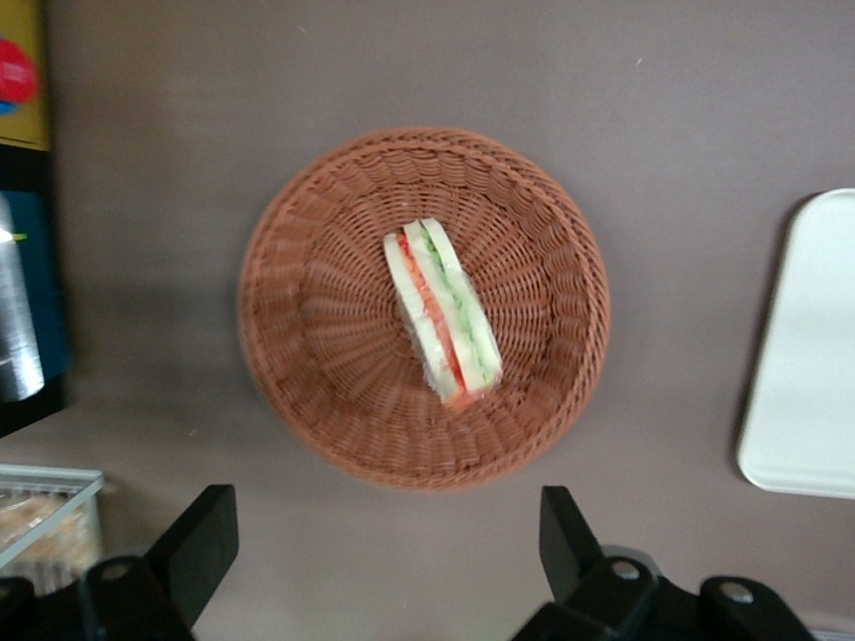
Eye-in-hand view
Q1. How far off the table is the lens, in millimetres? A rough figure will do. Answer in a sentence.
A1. It's 452 millimeters up.

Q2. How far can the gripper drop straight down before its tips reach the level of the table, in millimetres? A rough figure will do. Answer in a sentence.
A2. The drop is 308 millimeters.

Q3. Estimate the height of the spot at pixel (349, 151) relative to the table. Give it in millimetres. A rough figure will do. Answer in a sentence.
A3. Its height is 54 millimeters.

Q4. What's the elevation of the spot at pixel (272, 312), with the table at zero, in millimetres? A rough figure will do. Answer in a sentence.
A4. It's 35 millimeters up.

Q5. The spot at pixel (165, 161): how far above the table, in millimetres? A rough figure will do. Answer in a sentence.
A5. It's 0 millimeters up.

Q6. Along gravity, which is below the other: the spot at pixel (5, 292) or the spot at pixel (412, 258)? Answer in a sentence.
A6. It's the spot at pixel (412, 258).

